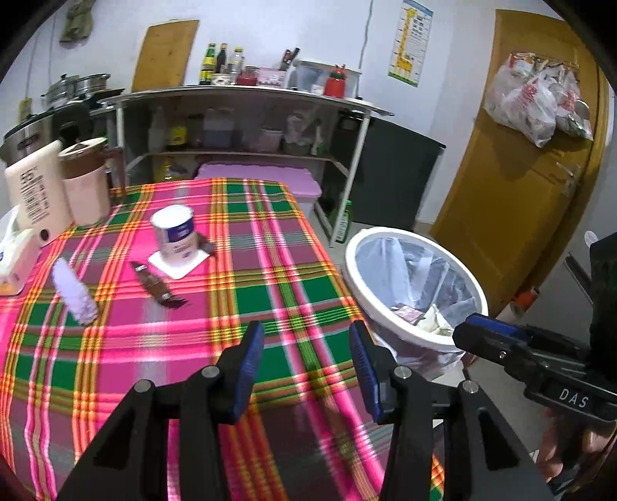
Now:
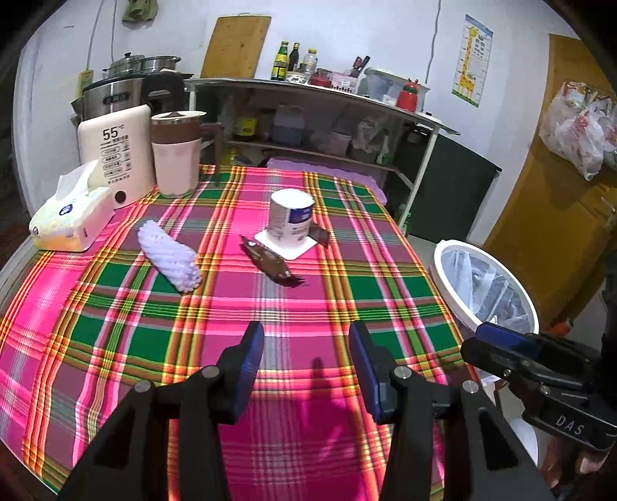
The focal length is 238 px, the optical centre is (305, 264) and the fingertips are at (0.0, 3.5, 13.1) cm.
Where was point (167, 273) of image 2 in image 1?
[70, 309]
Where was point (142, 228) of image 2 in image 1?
[55, 266]
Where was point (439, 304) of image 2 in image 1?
[346, 306]
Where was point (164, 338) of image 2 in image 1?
[73, 369]
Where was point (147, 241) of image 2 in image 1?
[57, 279]
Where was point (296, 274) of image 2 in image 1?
[180, 294]
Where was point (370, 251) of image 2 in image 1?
[266, 256]
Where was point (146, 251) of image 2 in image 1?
[58, 288]
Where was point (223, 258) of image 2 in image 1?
[119, 285]
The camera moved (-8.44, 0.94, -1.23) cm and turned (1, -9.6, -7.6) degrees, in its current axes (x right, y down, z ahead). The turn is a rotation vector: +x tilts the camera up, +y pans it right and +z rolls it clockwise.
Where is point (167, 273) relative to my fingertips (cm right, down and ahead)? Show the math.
Match in image 1: (70, 309)
Lens distortion: too large to triangulate
Depth ≈ 19.6 cm
Right of the camera ≈ -12.9 cm
Down from the camera ≈ 0.8 cm
From the fingertips = (right, down, depth) - fingertips = (-12.9, 0.8, 19.6) - (0.0, 3.5, 13.1) = (-12.9, -2.7, 6.5) cm
Between the fingers? no
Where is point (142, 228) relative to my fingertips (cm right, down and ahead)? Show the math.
Match in image 1: (55, 266)
Lens distortion: too large to triangulate
Depth ≈ 22.6 cm
Right of the camera ≈ -18.7 cm
Down from the camera ≈ -4.2 cm
From the fingertips = (right, down, depth) - fingertips = (-18.7, -4.2, 22.6) - (0.0, 3.5, 13.1) = (-18.7, -7.7, 9.5) cm
Between the fingers? no
